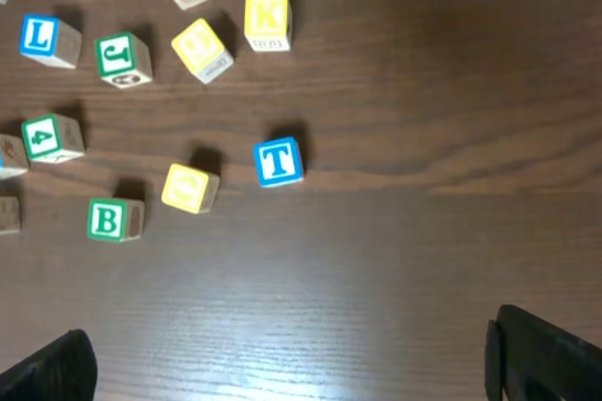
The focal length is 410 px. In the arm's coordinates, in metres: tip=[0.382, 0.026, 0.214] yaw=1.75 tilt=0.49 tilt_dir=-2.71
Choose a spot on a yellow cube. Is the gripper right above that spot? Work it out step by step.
Yellow cube: pixel (188, 185)
Where the gripper would land: (318, 259)
Gap right in the picture: about -0.092 m
Gap up in the picture: about 0.054 m
Picture right, in the arm's axes = (cos(yaw), sin(yaw)) = (cos(1.75), sin(1.75)) = (-0.178, 0.984)
Picture up, in the arm's axes = (-sin(yaw), cos(yaw)) = (-0.984, -0.178)
Move = gap right * picture right + gap up * picture up = -0.092 * (-0.178, 0.984) + 0.054 * (-0.984, -0.178) = (-0.037, -0.100) m
Target = tip + move = (0.382, 0.026) + (-0.037, -0.100) = (0.345, -0.074) m
Distance to move = sqrt((-0.037)^2 + (-0.100)^2) = 0.107 m
Lined up (within 0.02 m)? 0.107 >= 0.02, so no
